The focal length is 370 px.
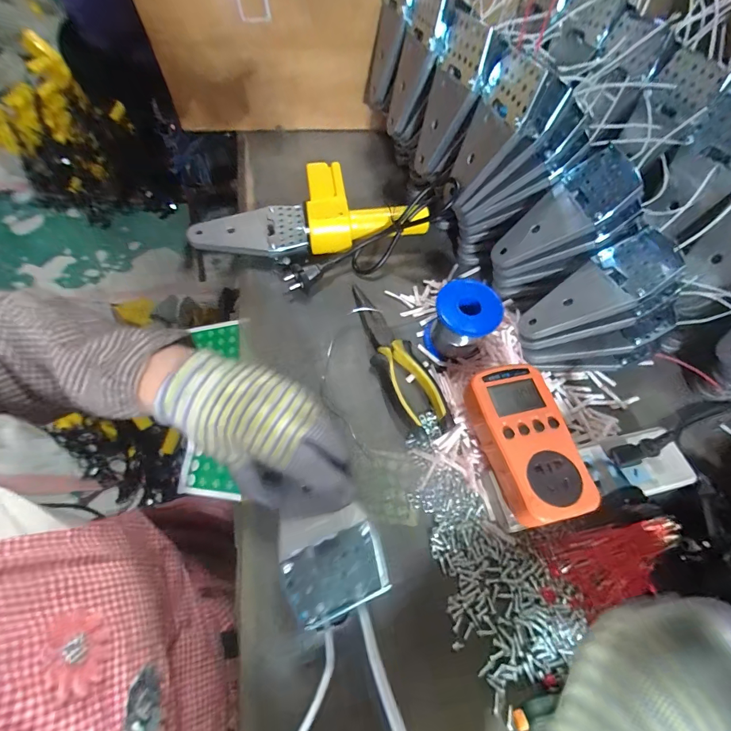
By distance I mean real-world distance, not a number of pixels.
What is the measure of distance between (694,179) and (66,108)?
2.40 metres

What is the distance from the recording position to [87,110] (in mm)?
1687

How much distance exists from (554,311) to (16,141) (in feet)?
8.14

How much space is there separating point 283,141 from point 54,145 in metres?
1.79

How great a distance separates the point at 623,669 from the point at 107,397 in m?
0.36

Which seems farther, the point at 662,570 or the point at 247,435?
the point at 662,570

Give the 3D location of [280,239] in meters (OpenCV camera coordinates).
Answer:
(-0.096, -0.143, 0.417)

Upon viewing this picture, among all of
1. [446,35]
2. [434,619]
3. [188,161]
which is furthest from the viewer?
[188,161]

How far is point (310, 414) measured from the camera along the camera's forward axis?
257 millimetres

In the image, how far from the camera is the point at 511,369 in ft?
1.05

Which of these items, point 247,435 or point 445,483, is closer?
point 247,435

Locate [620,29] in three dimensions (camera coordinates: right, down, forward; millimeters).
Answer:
(254, -335, 366)

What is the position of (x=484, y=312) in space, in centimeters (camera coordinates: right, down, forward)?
(11.1, -5.0, 34.4)

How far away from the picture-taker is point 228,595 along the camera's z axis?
1.212ft

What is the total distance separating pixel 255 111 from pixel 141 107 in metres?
0.58

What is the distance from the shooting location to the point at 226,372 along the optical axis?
26.1 cm

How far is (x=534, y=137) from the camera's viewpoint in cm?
31.8

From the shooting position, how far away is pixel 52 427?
40.81 inches

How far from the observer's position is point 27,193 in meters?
1.60

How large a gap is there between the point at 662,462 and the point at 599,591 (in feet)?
0.41

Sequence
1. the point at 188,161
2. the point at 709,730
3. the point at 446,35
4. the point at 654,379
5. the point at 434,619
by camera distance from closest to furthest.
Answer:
the point at 709,730 < the point at 434,619 < the point at 446,35 < the point at 654,379 < the point at 188,161

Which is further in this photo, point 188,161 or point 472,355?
point 188,161

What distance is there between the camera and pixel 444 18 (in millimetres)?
332
